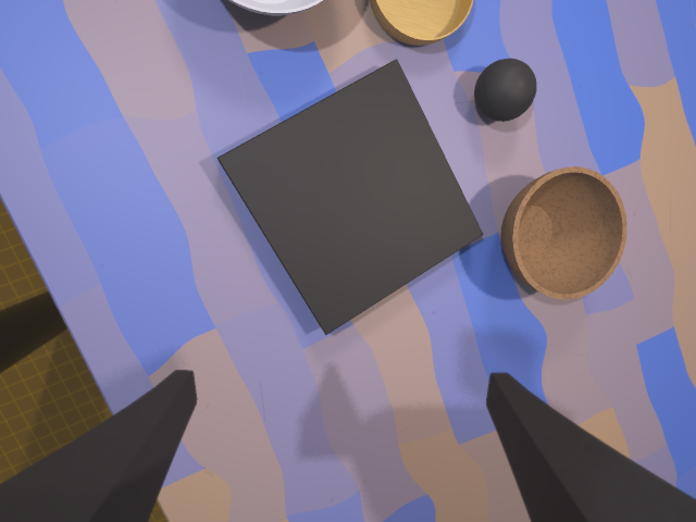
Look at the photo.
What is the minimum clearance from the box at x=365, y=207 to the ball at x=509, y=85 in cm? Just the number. 4
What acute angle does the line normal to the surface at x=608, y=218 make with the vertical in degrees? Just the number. 76
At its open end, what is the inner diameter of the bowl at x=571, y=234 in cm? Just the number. 9
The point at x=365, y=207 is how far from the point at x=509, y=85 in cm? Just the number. 13
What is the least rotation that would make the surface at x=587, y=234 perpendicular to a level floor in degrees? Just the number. 27
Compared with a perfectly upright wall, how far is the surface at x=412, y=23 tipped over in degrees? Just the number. 90
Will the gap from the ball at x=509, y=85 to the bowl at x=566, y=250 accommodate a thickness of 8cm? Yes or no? No
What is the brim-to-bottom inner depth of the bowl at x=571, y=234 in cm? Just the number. 5
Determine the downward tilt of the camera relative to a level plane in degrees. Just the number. 75
